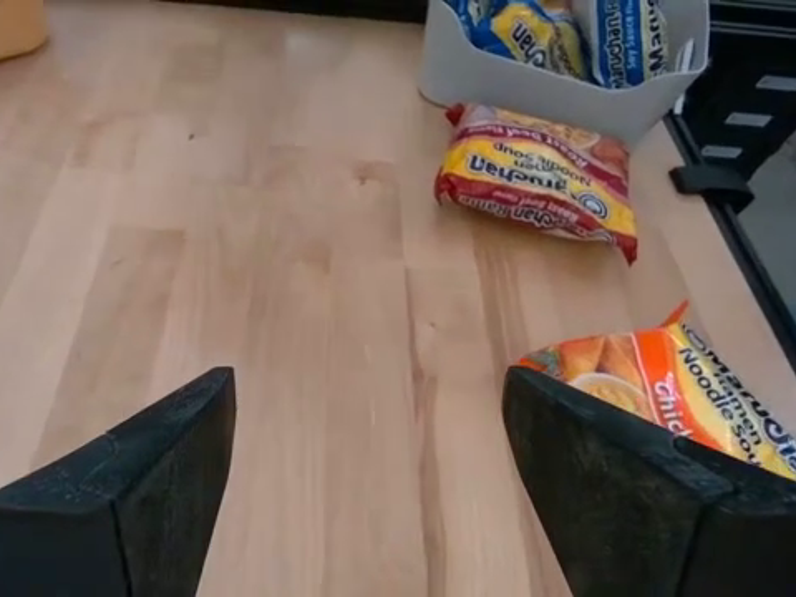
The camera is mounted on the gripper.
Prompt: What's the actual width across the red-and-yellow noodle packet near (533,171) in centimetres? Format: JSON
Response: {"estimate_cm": 12.2}

